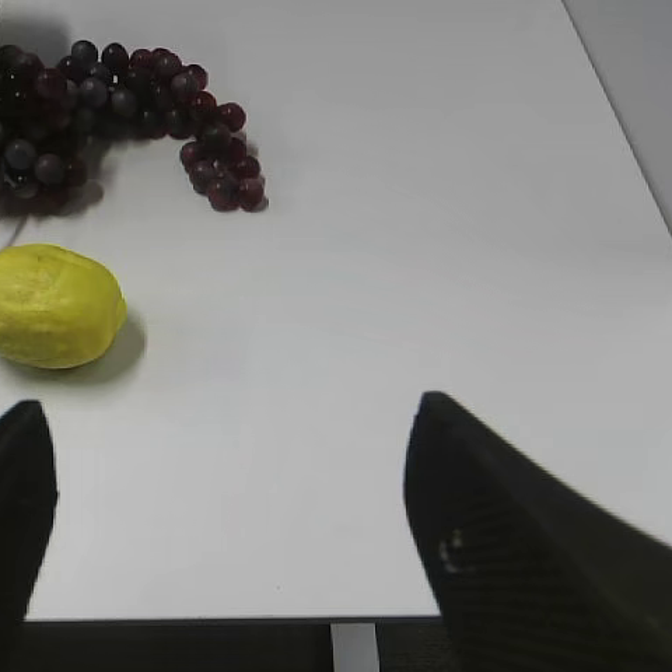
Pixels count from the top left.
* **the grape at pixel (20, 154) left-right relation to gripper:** left
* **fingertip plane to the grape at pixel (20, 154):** 29.7 cm
